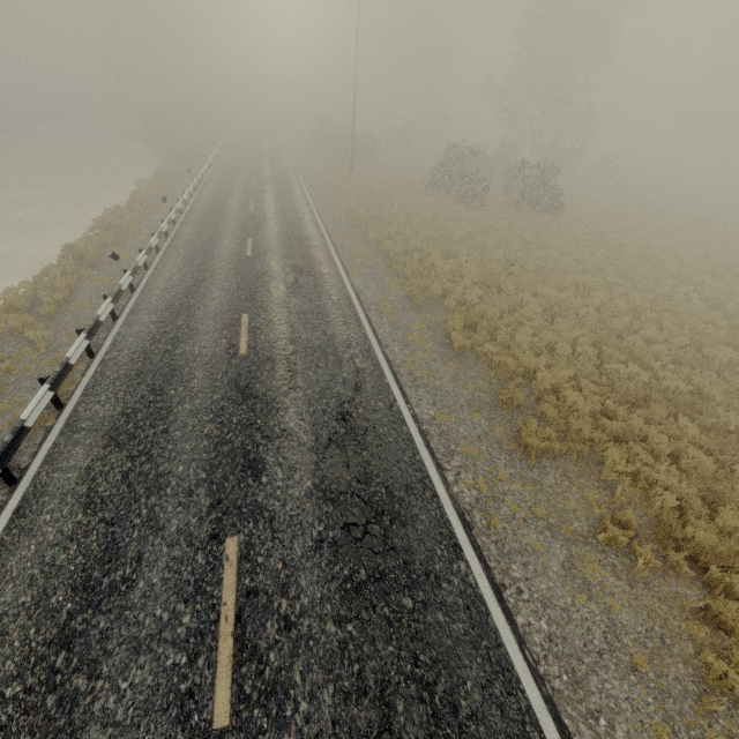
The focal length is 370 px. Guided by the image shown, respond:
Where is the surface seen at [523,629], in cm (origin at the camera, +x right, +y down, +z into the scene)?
(216, 365, 518)

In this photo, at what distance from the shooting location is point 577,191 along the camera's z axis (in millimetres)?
28891

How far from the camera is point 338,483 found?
673 centimetres

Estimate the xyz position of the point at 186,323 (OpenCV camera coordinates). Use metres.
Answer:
(-5.43, -1.35, 10.95)

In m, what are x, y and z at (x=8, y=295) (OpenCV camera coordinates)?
(-11.62, -2.40, 11.90)

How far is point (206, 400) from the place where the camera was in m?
8.31

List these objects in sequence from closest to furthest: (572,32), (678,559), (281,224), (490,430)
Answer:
(678,559) < (490,430) < (281,224) < (572,32)

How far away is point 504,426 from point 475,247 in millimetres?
12408

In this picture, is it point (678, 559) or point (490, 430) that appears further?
point (490, 430)

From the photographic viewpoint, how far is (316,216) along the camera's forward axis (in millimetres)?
21219

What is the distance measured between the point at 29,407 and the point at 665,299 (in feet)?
64.6

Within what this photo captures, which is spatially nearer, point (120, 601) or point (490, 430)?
point (120, 601)

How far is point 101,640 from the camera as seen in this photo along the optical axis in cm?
469

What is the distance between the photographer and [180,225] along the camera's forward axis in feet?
61.5

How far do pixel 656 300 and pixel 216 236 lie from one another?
61.9ft

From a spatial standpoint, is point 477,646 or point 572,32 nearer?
point 477,646

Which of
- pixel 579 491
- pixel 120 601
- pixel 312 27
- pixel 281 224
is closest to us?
pixel 120 601

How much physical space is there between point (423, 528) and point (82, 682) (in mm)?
4757

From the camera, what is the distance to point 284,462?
7.02 metres

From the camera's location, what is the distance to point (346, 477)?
6848 millimetres
